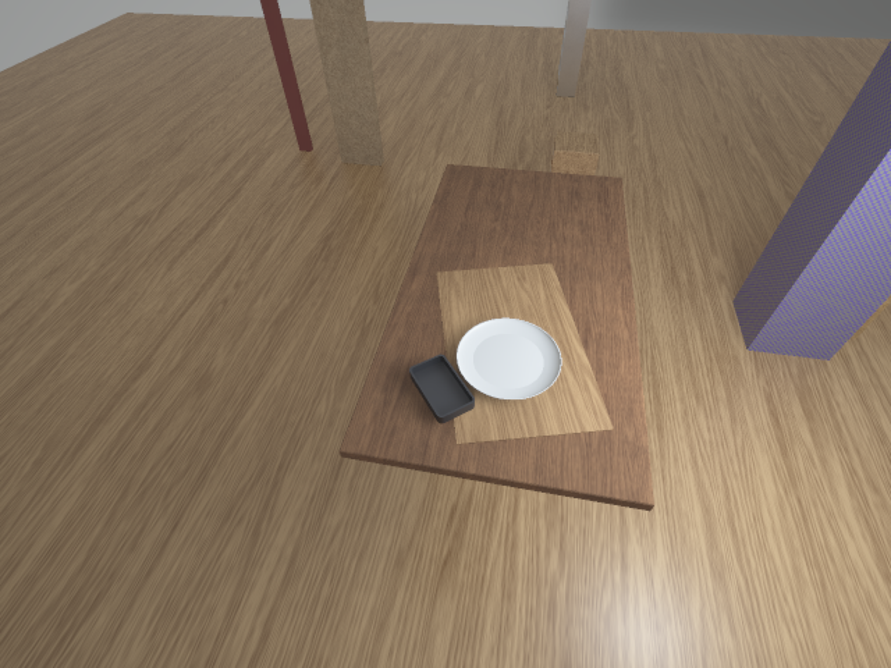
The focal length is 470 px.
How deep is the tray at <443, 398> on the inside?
Approximately 1.9 cm
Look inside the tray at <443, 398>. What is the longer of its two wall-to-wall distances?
Approximately 13.2 cm
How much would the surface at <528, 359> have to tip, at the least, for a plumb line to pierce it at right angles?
Approximately 0°
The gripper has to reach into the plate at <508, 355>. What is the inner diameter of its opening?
Approximately 21.9 cm
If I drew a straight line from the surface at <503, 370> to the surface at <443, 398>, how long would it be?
Approximately 14.4 cm
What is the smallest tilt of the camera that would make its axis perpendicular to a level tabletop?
Approximately 42°
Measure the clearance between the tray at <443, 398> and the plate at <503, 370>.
Approximately 1.0 cm
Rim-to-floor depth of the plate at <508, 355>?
Approximately 1.4 cm
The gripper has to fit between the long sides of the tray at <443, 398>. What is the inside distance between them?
Approximately 7.5 cm
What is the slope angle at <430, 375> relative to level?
Approximately 2°
